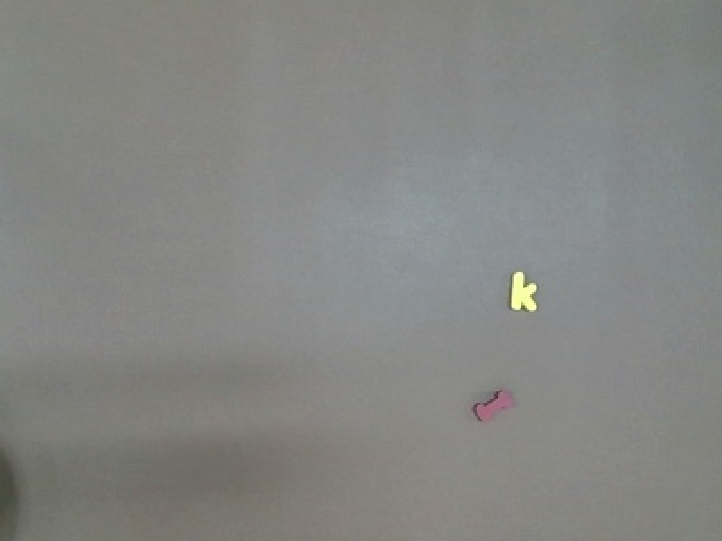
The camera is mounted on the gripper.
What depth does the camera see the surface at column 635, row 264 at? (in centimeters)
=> About 63.0 cm.
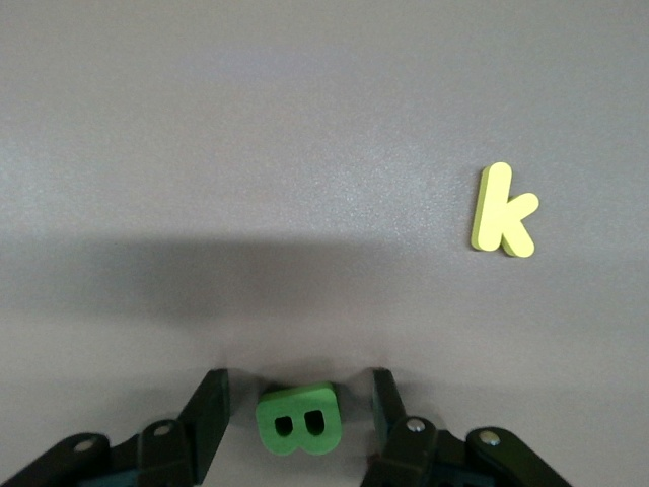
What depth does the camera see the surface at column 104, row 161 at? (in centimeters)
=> About 14.9 cm.
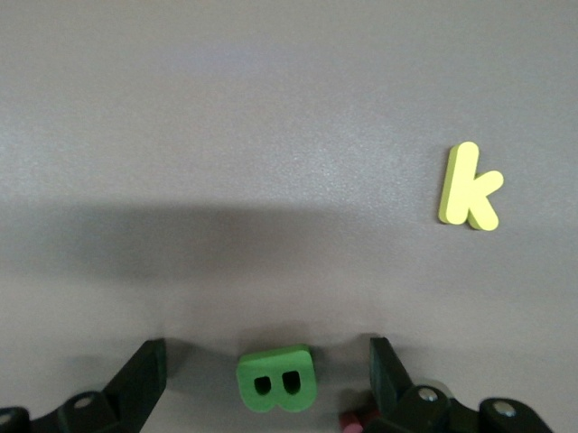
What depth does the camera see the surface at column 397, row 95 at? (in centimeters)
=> About 14.3 cm.
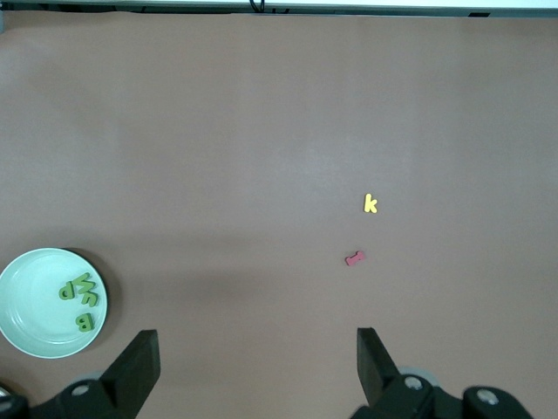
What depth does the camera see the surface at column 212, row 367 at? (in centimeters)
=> About 63.1 cm.
